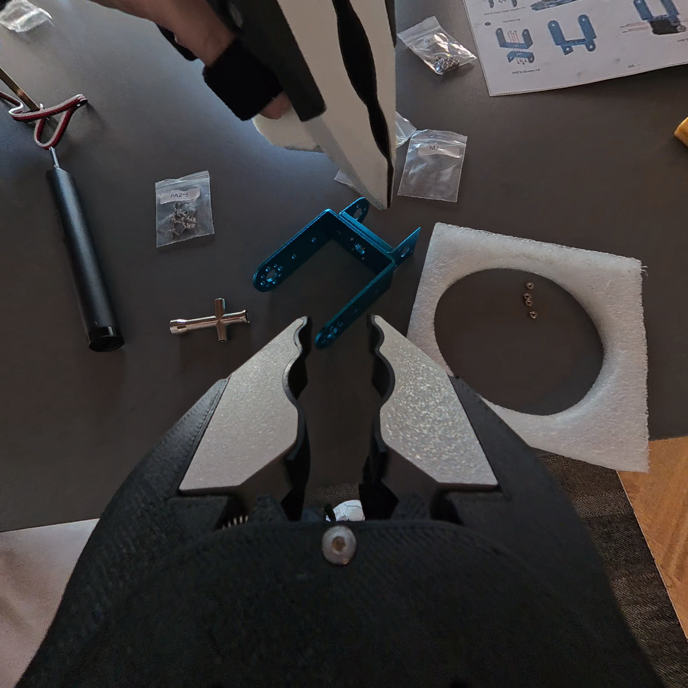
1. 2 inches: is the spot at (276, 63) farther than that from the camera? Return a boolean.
true
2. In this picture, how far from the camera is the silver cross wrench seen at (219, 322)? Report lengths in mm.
about 174 millimetres
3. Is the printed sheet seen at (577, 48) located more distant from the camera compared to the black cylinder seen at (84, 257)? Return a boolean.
true
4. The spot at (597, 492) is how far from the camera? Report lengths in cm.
about 107.5 centimetres
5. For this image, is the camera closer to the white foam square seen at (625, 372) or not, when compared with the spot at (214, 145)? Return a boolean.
true
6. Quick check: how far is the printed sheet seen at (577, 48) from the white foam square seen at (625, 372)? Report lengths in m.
about 0.280 metres
